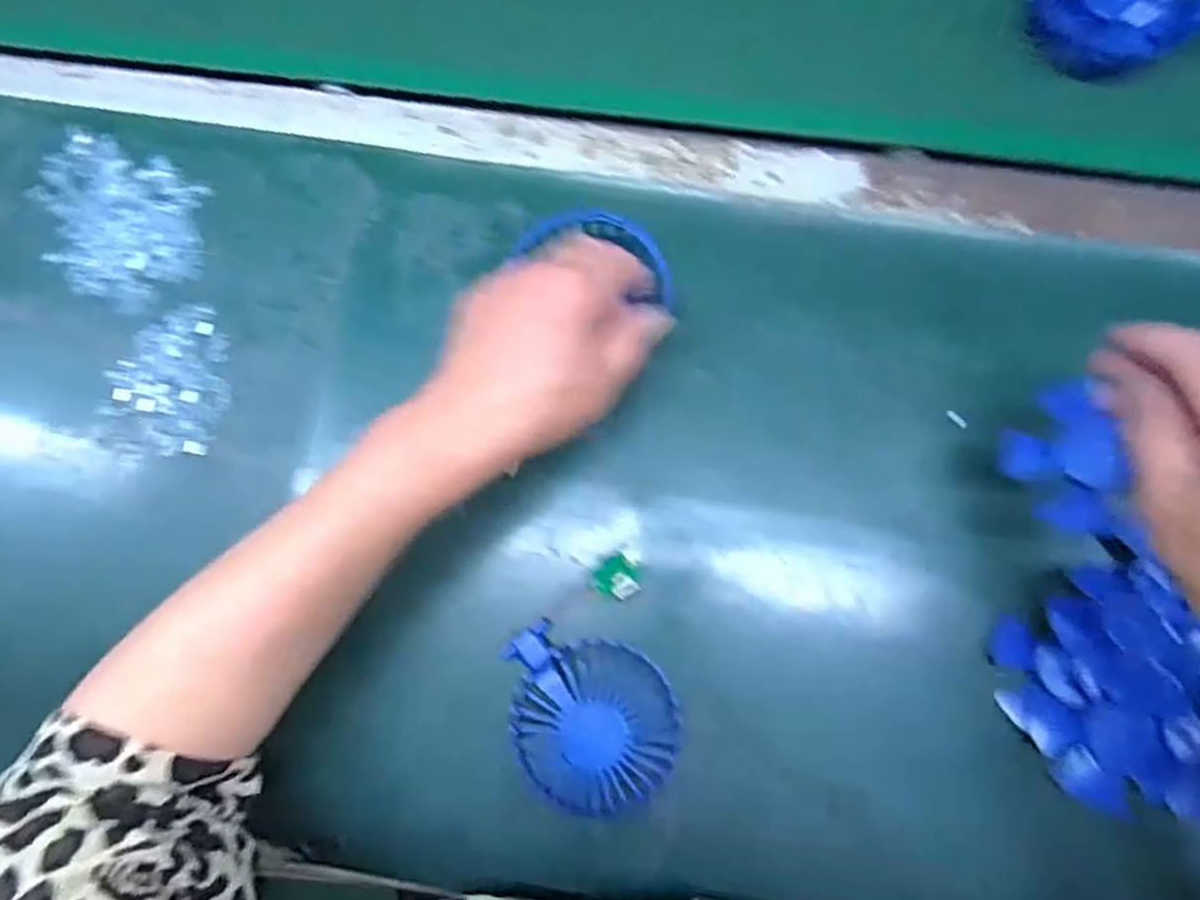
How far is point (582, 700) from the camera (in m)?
0.36
